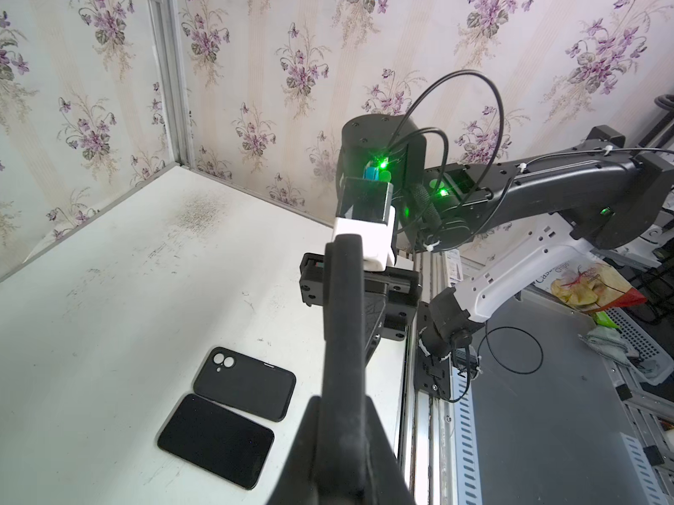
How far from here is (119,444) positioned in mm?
386

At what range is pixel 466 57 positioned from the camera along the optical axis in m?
0.555

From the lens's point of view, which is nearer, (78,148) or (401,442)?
(401,442)

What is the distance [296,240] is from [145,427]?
436mm

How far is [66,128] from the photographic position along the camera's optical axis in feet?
1.802

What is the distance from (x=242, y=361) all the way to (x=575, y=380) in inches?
28.42

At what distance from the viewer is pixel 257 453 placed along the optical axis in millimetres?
411

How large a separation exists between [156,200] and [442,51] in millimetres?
707

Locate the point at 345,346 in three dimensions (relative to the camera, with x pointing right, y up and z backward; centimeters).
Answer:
(0.2, -2.1, -6.8)

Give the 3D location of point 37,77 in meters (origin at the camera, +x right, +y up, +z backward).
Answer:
(-0.504, 0.276, -0.482)

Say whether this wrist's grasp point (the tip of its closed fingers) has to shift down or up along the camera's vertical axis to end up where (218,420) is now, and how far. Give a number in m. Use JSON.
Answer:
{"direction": "down", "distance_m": 0.182}

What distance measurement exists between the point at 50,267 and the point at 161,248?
0.172 metres

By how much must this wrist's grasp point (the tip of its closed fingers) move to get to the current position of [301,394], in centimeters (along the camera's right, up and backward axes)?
(-6.1, -17.4, -38.8)

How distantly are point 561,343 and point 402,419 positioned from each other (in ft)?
1.614

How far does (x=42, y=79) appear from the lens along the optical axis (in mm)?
489

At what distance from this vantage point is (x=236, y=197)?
0.765 metres

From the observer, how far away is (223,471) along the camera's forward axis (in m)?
0.389

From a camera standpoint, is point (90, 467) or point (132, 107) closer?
point (90, 467)

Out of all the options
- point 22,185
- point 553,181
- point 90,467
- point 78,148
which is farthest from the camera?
point 78,148

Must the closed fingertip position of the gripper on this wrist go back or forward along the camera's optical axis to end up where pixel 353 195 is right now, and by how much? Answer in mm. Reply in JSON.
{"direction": "forward", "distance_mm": 68}

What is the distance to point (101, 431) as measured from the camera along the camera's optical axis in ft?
1.281

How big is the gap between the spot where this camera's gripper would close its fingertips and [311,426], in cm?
2.1

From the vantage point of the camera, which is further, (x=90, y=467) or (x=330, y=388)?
(x=90, y=467)

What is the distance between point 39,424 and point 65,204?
40.0 centimetres

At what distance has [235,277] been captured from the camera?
23.60 inches

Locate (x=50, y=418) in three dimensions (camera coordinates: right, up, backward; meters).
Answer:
(-0.381, -0.207, -0.387)

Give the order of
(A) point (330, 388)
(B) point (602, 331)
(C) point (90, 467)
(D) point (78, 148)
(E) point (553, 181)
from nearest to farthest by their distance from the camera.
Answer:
(A) point (330, 388), (E) point (553, 181), (C) point (90, 467), (D) point (78, 148), (B) point (602, 331)
